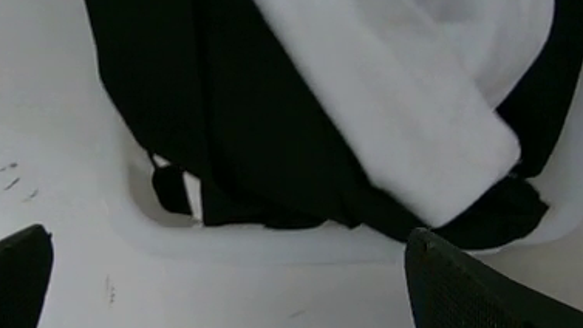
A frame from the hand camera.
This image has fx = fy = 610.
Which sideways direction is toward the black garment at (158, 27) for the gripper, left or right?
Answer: left
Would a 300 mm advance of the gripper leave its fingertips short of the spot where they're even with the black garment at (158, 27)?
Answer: no
